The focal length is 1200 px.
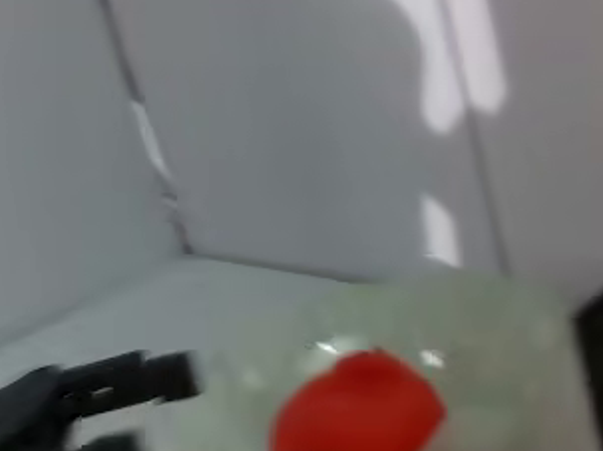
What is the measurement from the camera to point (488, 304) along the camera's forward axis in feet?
2.226

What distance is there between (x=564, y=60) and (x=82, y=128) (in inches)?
19.55

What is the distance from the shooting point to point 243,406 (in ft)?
2.199

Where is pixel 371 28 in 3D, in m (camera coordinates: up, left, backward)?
(0.122, -0.043, -0.760)

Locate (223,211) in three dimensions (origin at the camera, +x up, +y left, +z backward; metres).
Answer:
(0.012, 0.065, -1.007)

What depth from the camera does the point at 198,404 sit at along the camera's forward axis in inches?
25.90

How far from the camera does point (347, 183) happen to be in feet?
2.780

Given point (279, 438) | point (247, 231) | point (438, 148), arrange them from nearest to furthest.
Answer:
1. point (279, 438)
2. point (438, 148)
3. point (247, 231)

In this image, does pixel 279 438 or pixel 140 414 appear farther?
pixel 140 414

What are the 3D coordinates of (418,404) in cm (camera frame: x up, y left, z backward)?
(-8.3, -5.5, -56.2)

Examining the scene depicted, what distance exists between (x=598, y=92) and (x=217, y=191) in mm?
423

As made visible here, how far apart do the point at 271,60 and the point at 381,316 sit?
239 mm

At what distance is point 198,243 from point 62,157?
5.60 inches

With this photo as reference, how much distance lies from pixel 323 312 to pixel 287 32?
0.725 feet

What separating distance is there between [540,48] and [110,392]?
314 mm

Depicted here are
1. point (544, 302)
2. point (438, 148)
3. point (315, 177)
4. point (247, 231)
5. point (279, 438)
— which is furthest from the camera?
point (247, 231)

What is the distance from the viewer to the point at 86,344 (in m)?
0.939

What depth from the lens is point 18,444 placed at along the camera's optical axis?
1.483 feet

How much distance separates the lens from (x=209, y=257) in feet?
3.463

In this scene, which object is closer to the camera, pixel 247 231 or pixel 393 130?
pixel 393 130

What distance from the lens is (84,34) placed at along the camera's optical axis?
1.017 metres

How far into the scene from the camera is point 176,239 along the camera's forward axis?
1.083 meters

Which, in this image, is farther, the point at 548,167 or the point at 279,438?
the point at 548,167
